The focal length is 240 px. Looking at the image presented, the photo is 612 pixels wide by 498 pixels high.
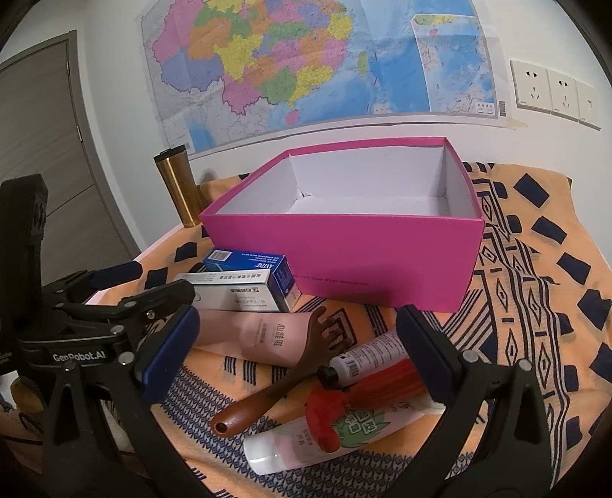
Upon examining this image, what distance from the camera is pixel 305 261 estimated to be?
0.227 m

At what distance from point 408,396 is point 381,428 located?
0.099 feet

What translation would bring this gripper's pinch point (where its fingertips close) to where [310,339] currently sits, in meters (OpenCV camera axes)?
(0.010, 0.046, 0.055)

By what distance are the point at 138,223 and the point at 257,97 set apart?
46.28 inches

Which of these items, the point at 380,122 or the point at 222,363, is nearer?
the point at 222,363

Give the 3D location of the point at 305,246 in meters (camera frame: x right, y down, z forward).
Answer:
(0.008, 0.005, 0.214)

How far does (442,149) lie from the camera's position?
295mm

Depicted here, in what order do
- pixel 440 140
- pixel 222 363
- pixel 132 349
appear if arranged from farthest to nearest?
pixel 440 140
pixel 222 363
pixel 132 349

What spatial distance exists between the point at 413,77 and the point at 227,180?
1.606 ft

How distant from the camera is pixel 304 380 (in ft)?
0.570

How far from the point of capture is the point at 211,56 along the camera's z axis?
16.75 inches

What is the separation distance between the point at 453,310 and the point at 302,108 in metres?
0.436

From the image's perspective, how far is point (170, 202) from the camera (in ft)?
2.876

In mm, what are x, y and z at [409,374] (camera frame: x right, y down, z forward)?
(66, 79, 112)

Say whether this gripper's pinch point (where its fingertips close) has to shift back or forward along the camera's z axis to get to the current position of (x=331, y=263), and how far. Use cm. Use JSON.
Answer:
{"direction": "forward", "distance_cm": 8.4}

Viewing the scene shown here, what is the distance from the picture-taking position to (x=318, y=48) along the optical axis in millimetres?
332

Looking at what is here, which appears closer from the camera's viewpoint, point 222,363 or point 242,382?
point 242,382

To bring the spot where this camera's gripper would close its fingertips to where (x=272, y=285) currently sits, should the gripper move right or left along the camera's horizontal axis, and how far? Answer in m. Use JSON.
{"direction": "left", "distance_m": 0.024}

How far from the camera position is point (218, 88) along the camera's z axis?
47.6cm

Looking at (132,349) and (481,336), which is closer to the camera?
(132,349)

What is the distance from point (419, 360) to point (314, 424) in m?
0.073

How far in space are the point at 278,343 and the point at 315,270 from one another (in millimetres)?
79

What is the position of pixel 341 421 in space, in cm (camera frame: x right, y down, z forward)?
(2.9, 11.5, 11.6)

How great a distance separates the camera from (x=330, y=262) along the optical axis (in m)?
0.213

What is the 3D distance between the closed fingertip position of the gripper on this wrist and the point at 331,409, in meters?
0.070

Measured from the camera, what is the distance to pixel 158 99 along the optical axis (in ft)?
1.913

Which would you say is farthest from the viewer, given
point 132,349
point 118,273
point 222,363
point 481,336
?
point 222,363
